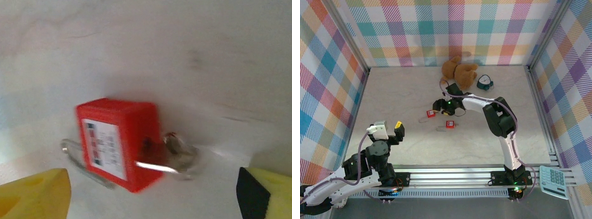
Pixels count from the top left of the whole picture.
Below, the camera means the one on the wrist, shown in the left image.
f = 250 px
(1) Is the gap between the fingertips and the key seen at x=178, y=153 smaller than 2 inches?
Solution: Yes
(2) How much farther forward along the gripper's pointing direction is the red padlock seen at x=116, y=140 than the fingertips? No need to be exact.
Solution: Close to 2 centimeters.
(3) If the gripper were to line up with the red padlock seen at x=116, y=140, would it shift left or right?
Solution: Should be left.
